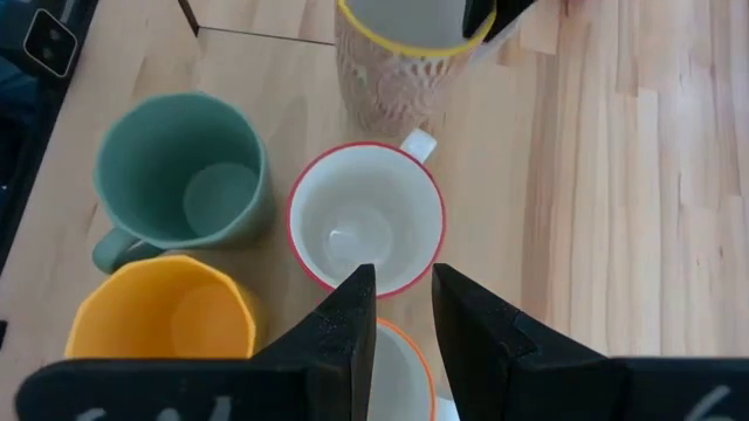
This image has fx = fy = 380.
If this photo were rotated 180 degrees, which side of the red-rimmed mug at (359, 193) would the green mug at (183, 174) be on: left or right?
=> right
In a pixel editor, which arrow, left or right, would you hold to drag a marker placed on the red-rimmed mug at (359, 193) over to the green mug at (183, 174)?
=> left
